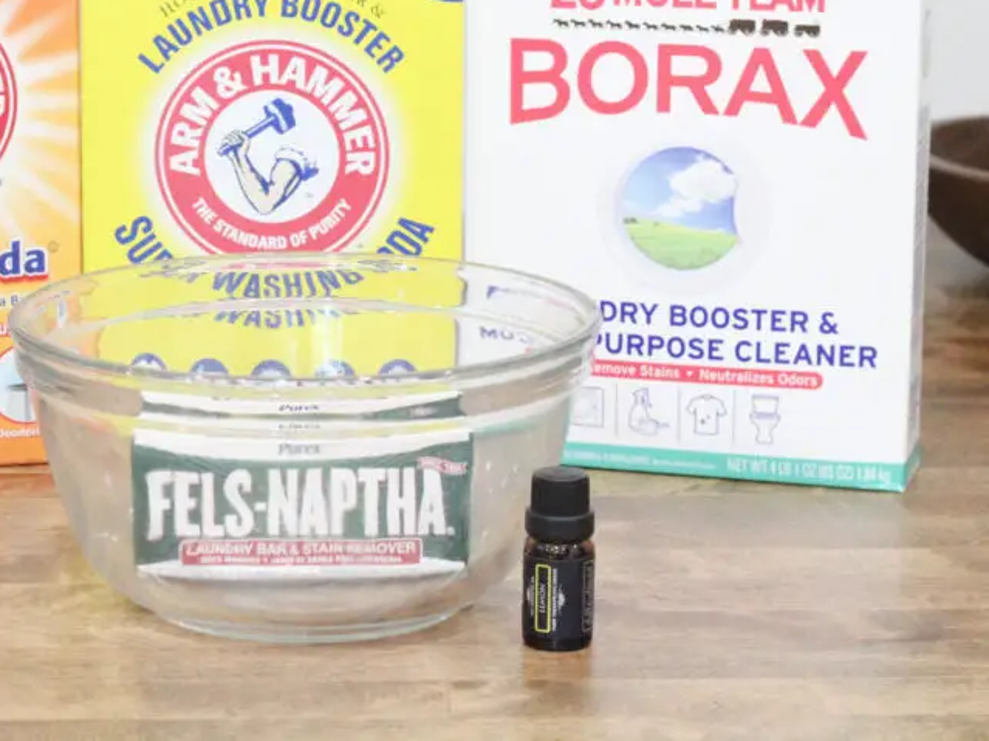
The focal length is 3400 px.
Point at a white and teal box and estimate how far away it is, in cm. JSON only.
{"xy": [712, 174], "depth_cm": 136.2}
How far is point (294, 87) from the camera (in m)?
1.390
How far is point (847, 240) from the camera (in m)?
1.352
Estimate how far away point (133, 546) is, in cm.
124.1
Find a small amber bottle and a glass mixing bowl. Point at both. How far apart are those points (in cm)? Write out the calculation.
Small amber bottle: at (557, 562), depth ≈ 121.1 cm
Glass mixing bowl: at (301, 430), depth ≈ 121.4 cm
Difference across the image ≈ 10.3 cm
Depth difference = 121.4 - 121.1 = 0.3 cm
Total distance = sqrt(difference across the image^2 + depth difference^2) = sqrt(10.3^2 + 0.3^2) = 10.3 cm
